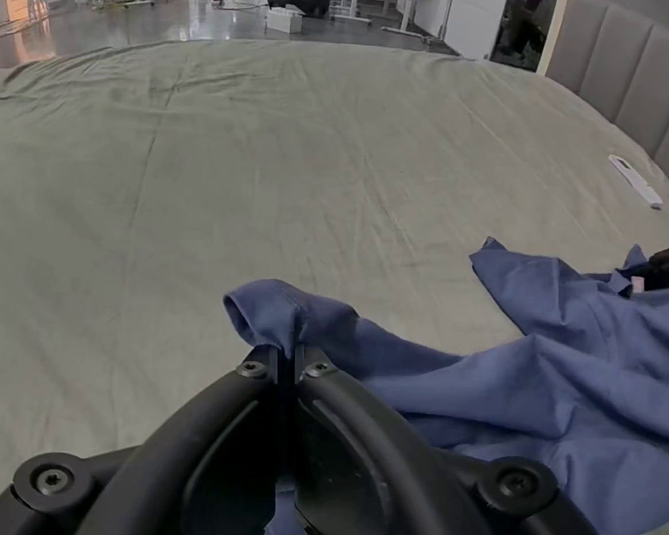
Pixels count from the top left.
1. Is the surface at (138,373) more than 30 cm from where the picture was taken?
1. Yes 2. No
2
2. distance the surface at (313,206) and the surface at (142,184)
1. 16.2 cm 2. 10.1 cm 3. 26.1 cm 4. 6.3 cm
1
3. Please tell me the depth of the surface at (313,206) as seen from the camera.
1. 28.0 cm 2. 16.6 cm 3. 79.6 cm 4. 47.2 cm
1
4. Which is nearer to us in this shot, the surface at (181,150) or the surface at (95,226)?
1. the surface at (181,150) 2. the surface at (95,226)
2
